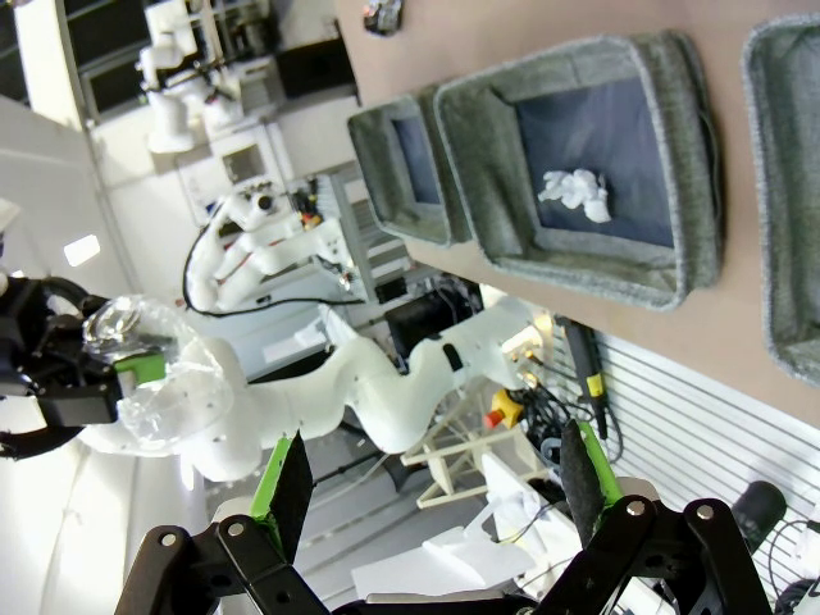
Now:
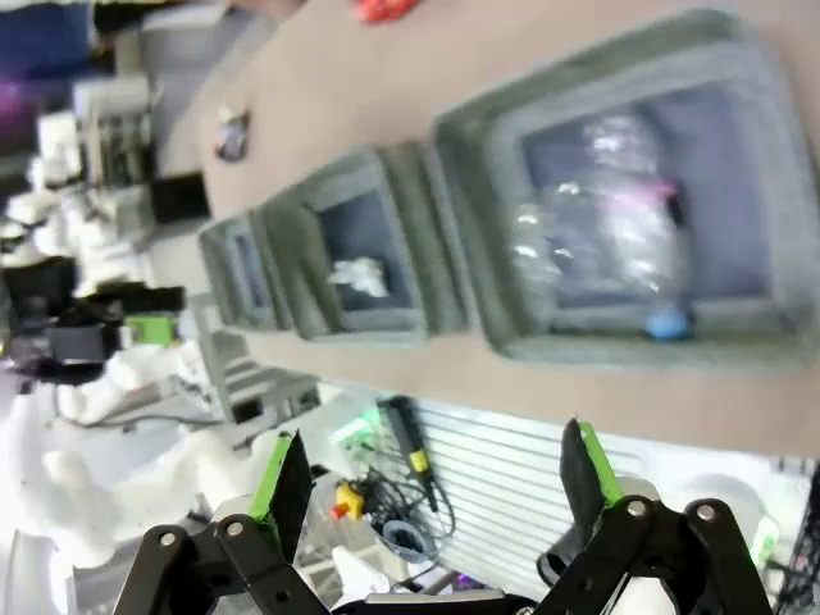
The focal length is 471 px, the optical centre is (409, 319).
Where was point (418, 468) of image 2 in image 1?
[593, 392]
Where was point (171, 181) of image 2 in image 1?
[298, 51]
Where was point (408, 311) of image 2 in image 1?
[638, 246]
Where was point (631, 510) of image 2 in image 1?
on the gripper
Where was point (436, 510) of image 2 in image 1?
[604, 436]
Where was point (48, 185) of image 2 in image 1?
[162, 72]
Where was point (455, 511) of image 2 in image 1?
[624, 441]
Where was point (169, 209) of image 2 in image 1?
[300, 83]
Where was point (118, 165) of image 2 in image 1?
[237, 39]
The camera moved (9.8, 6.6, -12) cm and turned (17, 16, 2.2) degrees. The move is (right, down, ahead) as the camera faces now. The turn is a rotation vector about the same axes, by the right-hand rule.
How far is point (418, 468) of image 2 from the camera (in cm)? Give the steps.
Same point in image 1: (593, 392)
Lens distortion: too large to triangulate
Depth ≈ 90.0 cm
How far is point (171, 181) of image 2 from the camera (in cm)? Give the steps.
Same point in image 1: (298, 51)
Lens distortion: too large to triangulate
Depth ≈ 214.9 cm
